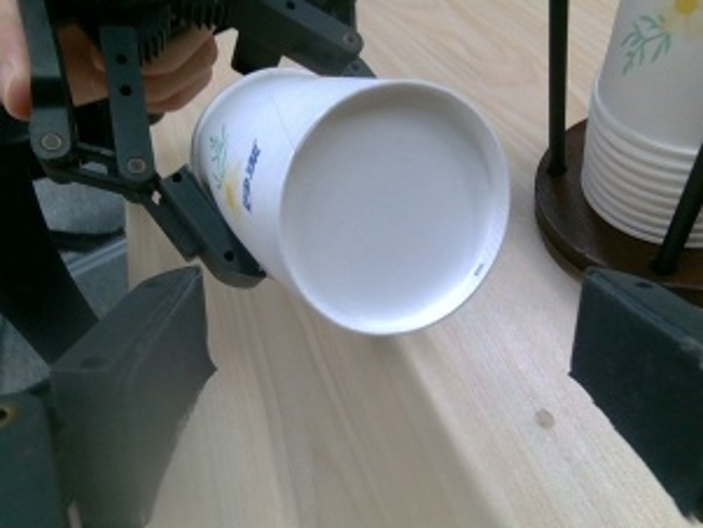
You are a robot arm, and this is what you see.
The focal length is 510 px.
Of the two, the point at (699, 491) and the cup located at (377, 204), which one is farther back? cup located at (377, 204)
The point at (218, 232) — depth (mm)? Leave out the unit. 144
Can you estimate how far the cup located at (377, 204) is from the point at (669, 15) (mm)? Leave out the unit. 106
